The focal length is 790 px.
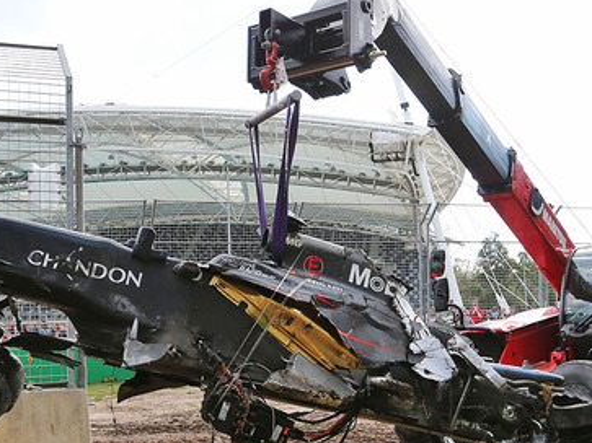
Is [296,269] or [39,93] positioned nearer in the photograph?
[296,269]

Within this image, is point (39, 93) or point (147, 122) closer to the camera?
point (39, 93)

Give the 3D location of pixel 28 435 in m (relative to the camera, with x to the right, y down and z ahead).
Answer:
(-2.52, 2.02, 7.22)

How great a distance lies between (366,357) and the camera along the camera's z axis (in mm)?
4137

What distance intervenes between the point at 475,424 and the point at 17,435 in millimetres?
4560

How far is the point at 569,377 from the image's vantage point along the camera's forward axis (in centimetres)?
507

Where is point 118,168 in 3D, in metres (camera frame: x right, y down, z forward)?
(-6.62, -1.97, 28.97)

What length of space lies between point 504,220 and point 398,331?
15.8ft

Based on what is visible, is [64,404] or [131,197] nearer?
[64,404]

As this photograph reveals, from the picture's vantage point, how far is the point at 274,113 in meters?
4.12

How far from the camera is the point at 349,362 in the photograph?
409cm

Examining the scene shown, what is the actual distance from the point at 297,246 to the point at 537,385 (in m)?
1.79

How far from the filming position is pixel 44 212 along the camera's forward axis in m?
7.87

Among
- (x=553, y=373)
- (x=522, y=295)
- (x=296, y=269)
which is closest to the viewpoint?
(x=296, y=269)

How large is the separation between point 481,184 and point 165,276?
514 cm

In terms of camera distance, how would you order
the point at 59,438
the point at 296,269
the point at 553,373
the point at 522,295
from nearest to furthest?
the point at 296,269 < the point at 553,373 < the point at 59,438 < the point at 522,295

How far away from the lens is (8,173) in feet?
25.8

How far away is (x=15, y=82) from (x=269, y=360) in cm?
532

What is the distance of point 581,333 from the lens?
8.27 meters

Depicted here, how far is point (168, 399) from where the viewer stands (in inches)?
686

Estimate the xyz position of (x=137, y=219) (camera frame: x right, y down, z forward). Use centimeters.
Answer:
(-321, -5, 1575)

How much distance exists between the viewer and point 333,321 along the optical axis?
4079mm

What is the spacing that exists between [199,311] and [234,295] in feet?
0.62
